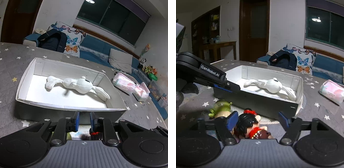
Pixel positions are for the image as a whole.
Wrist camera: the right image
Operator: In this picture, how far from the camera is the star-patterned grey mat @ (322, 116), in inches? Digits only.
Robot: 10.1
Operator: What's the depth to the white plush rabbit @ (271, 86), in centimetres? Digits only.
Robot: 34.5
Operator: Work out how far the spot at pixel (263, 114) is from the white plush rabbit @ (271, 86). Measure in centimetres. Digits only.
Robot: 11.7
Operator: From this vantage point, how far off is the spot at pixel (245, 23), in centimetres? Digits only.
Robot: 226.8
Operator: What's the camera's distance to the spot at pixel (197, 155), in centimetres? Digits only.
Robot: 3.3
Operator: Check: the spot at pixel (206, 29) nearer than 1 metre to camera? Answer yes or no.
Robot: no
